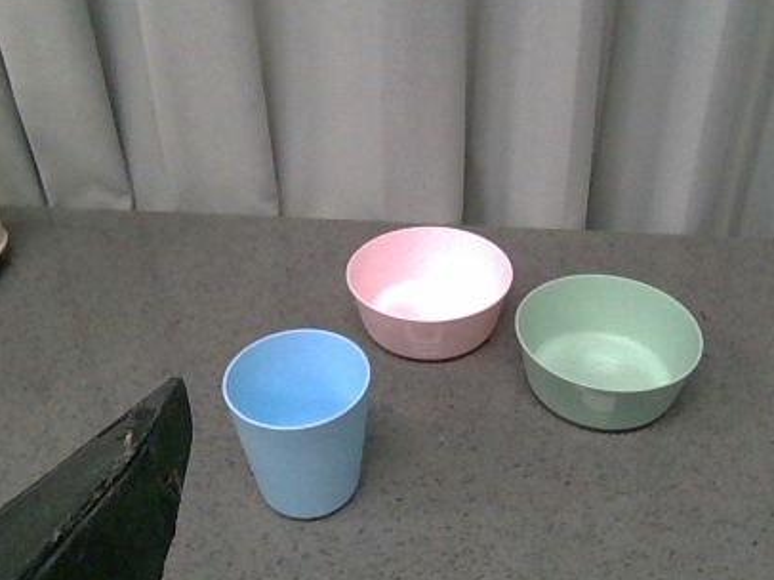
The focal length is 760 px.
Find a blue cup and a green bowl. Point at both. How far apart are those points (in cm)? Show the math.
Blue cup: pixel (294, 390), depth: about 43.5 cm
Green bowl: pixel (611, 348), depth: about 53.8 cm
Gap across the image: about 20.7 cm
Depth gap = 53.8 - 43.5 = 10.3 cm
Distance = sqrt(gap across the image^2 + depth gap^2) = sqrt(20.7^2 + 10.3^2) = 23.1 cm
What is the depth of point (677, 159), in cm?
67.2
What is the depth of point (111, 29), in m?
0.64
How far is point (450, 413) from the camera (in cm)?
49.1
